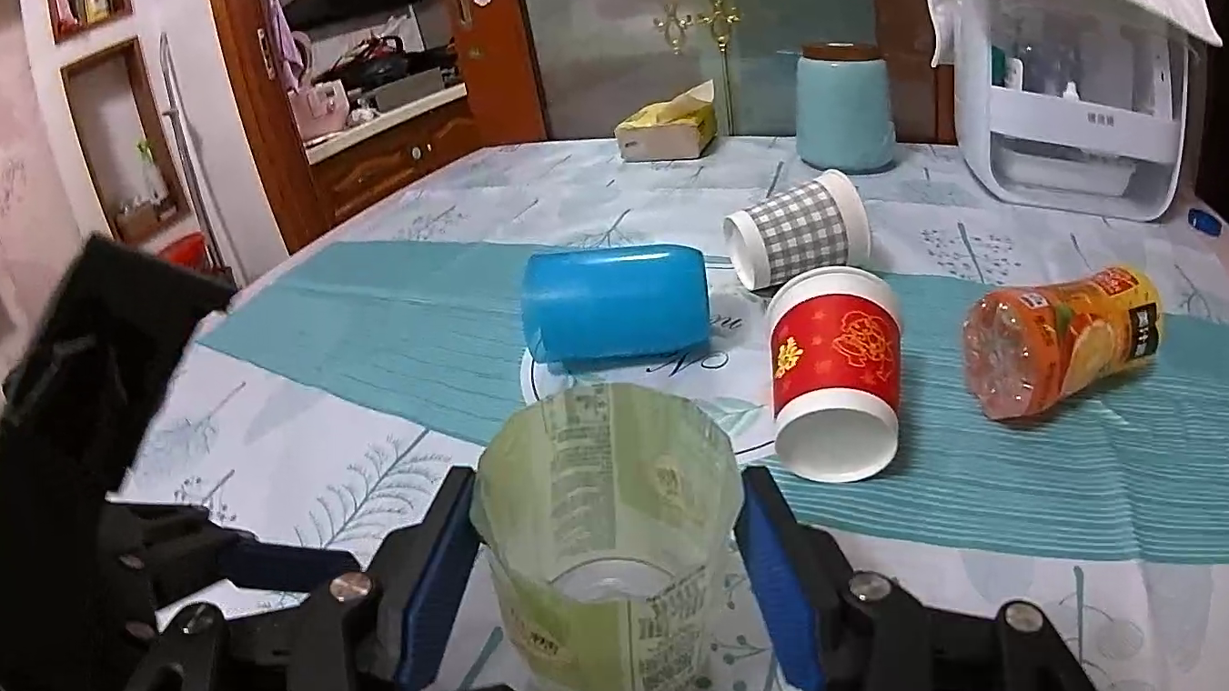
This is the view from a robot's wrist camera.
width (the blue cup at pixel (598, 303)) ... 6 cm.
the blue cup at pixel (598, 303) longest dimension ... 10 cm.
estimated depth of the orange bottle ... 19 cm.
